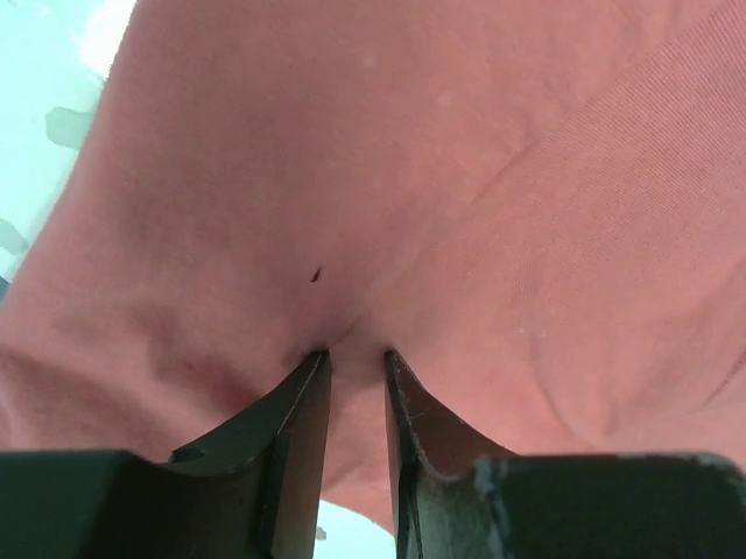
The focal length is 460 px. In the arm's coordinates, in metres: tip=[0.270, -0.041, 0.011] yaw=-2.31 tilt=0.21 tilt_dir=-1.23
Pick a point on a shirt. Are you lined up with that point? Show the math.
Shirt: at (409, 176)
Spot straight below the gripper: (355, 356)
Error right in the picture ≈ 0.015 m
Error up in the picture ≈ 0.061 m
Picture right, in the arm's axes = (cos(yaw), sin(yaw)) = (cos(-2.31), sin(-2.31)) = (-0.674, -0.739)
Picture up, in the arm's axes = (-sin(yaw), cos(yaw)) = (0.739, -0.674)
Move = error right × picture right + error up × picture up = 0.015 × (-0.674, -0.739) + 0.061 × (0.739, -0.674) = (0.035, -0.052) m
Target = tip + move = (0.270, -0.041) + (0.035, -0.052) = (0.305, -0.093) m
Length of the move = √(0.035² + (-0.052)²) = 0.063 m
Lined up (within 0.02 m)? 0.063 ≥ 0.02, so no
